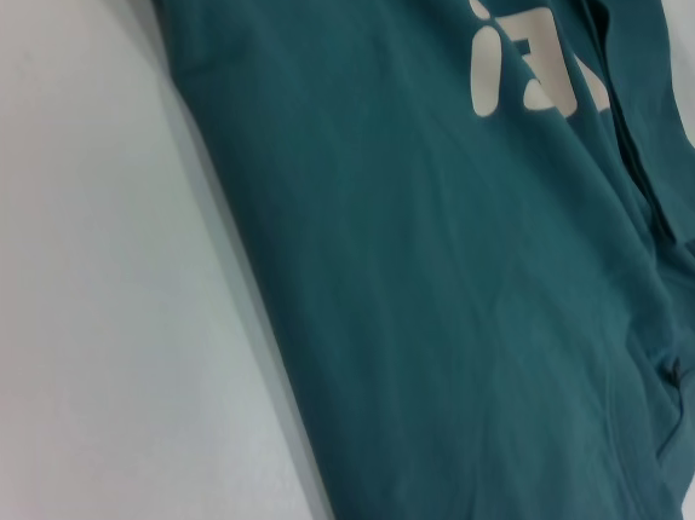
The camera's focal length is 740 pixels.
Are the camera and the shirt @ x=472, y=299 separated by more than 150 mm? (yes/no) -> Yes
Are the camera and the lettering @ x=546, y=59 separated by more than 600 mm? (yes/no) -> No
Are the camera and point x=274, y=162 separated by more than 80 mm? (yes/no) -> Yes
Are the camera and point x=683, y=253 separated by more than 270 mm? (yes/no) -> Yes
